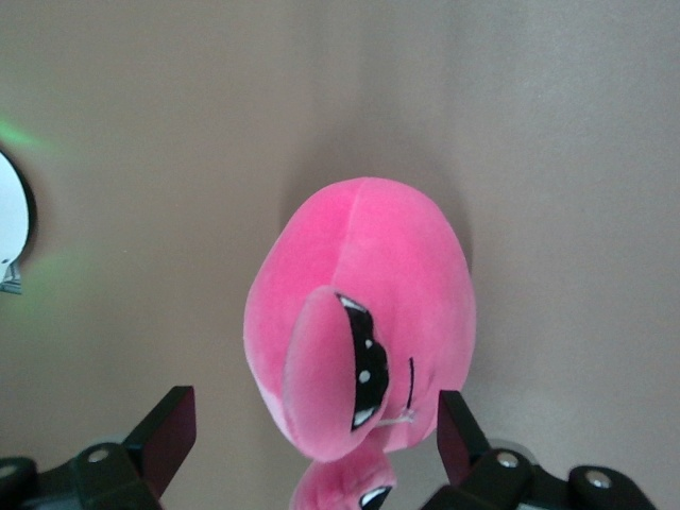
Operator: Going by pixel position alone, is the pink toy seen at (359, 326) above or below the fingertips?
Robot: above
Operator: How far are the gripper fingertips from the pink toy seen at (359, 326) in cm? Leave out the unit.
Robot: 4.4
